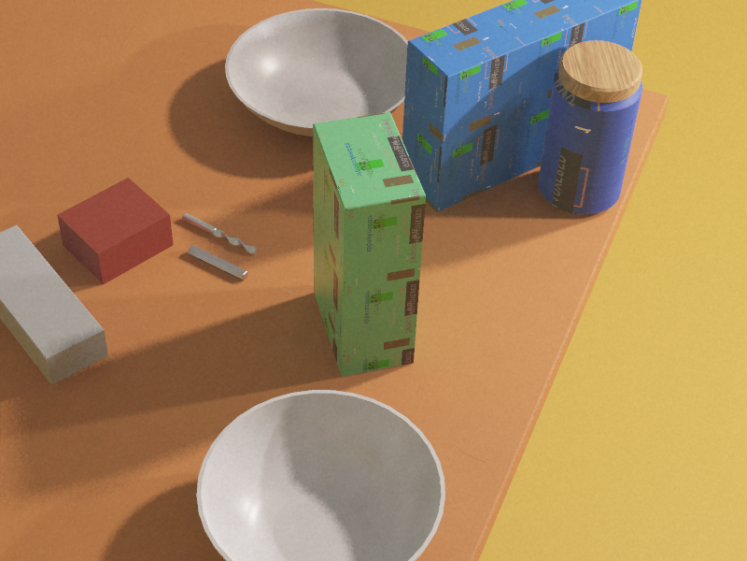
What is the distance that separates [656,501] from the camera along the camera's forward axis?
1890mm

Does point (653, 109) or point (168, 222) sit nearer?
point (168, 222)

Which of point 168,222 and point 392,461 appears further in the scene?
point 168,222

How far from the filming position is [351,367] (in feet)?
3.584

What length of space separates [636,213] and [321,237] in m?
1.298

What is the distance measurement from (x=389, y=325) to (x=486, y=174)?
0.753 ft

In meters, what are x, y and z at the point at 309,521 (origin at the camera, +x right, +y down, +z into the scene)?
(-0.046, 0.173, 0.999)

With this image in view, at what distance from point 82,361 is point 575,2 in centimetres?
51.4

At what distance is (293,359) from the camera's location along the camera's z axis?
1.109 m

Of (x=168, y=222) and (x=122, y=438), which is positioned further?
(x=168, y=222)

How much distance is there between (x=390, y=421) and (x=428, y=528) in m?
0.090

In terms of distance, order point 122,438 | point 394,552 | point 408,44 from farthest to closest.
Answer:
point 408,44 → point 122,438 → point 394,552

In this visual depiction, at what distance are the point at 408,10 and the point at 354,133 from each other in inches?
66.28

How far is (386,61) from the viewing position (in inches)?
52.84

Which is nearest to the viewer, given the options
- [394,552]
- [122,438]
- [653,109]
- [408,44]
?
[394,552]

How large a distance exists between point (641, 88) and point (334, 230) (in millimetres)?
316

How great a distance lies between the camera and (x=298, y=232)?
120.8 centimetres

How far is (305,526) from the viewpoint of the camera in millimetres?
996

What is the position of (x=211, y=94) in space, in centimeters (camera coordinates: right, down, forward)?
(-15.6, -17.8, 133.4)

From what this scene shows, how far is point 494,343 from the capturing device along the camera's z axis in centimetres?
112.6

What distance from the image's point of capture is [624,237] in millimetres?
2243

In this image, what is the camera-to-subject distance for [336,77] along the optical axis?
1.351 meters

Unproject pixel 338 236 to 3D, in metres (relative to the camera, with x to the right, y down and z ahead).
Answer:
(-0.025, -0.032, 1.004)
